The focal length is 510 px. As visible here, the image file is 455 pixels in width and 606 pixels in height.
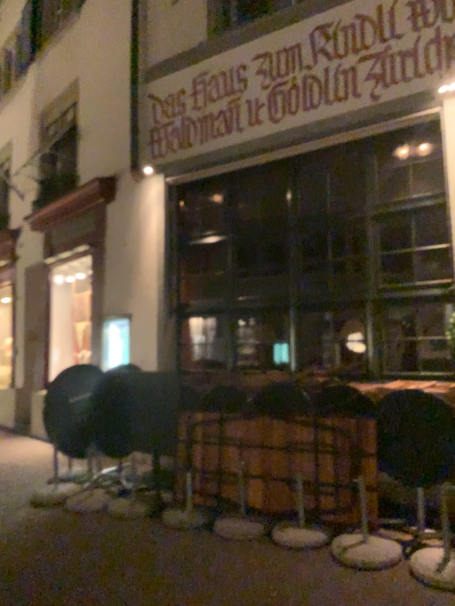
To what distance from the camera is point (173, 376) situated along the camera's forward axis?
4.90 metres

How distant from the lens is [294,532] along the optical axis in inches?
143

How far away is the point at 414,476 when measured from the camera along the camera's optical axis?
3.68m

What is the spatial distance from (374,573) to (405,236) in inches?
113

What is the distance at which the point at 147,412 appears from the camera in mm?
4996

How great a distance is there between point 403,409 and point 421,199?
201cm

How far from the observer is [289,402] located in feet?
13.7

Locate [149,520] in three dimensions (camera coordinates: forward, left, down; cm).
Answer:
(416, 63, 182)

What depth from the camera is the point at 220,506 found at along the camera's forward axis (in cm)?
423

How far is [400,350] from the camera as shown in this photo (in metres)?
4.70

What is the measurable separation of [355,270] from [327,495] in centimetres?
214

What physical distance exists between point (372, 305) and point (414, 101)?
6.15 feet

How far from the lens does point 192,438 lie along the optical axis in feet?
14.8

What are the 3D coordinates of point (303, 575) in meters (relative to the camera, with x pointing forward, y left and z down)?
(3.17, -0.47, 1.72)

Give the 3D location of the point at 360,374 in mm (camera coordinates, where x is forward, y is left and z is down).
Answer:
(4770, -1241, 721)

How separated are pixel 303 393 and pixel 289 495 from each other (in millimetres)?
793

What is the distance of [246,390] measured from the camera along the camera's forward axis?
15.3 feet

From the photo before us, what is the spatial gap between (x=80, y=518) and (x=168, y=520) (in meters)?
0.77
